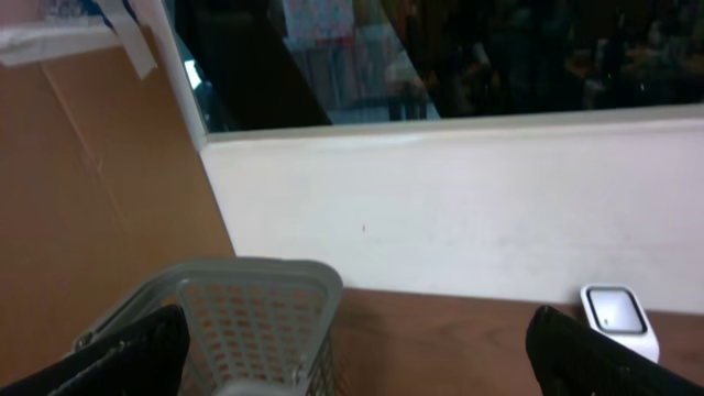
What depth would a depth sensor at the camera report for pixel column 655, row 282? Reply in plain English.

65.1 cm, roughly.

What depth would a depth sensor at the camera report for pixel column 282, row 146? Reply in plain English.

72.1 cm, roughly.

What depth would a depth sensor at the camera report for pixel column 454, row 62? Reply in plain English.

59.4 cm, roughly.

